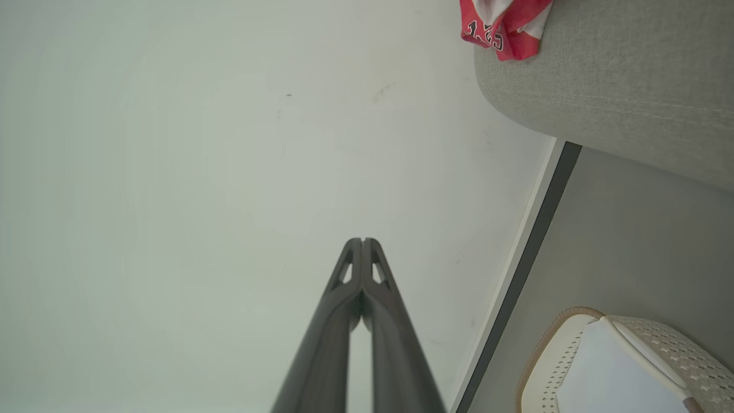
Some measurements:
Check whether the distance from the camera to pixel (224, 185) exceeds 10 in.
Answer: Yes
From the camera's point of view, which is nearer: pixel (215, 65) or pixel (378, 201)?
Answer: pixel (215, 65)
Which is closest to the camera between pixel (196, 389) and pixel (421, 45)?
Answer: pixel (421, 45)
